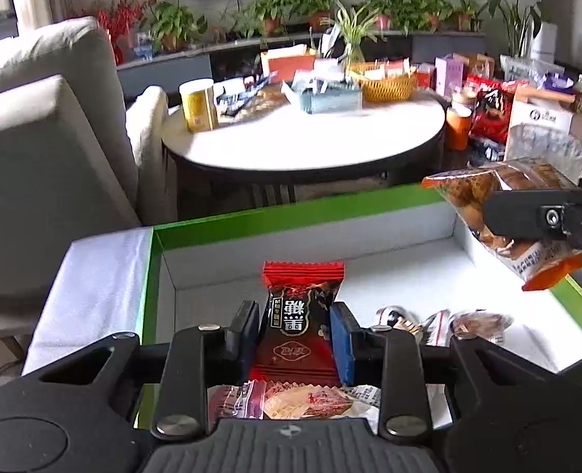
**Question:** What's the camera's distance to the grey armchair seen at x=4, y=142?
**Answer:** 0.388 m

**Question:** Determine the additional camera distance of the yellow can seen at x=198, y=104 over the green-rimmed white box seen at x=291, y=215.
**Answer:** 0.576 m

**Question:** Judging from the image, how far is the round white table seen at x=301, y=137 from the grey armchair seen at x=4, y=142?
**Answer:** 0.602 m

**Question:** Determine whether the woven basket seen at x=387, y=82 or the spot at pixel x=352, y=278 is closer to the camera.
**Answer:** the spot at pixel x=352, y=278

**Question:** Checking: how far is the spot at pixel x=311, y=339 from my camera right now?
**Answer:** 0.144 m

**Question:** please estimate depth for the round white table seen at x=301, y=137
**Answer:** 0.837 m

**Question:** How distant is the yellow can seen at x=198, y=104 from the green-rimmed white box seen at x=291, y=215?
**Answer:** 0.687 m

